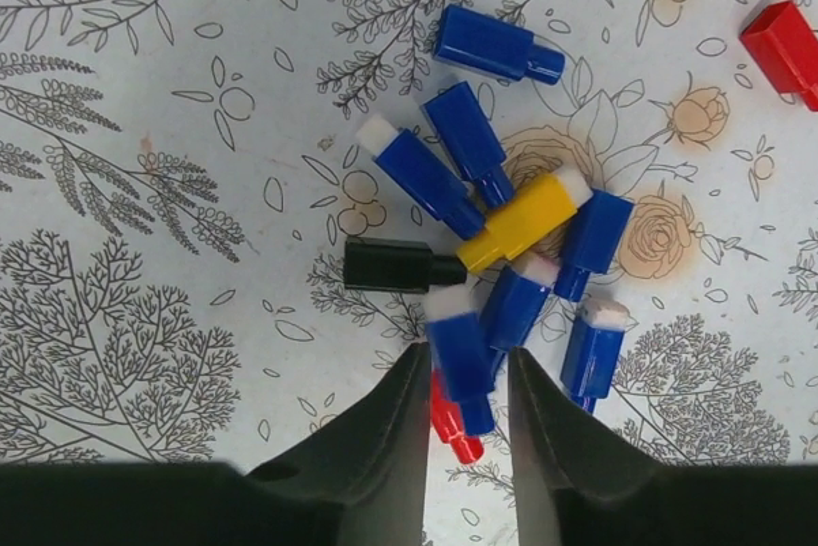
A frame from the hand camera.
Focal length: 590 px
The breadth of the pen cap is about 1.3 centimeters.
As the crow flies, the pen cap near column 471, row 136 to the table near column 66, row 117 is 9.8 centimeters.
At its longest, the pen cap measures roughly 3.3 centimeters.
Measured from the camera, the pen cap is 15.2 centimeters away.
